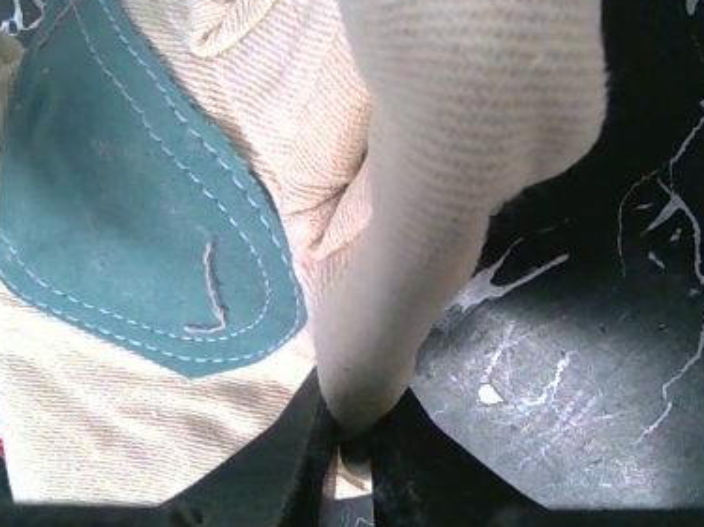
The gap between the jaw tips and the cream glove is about 7.0 cm.
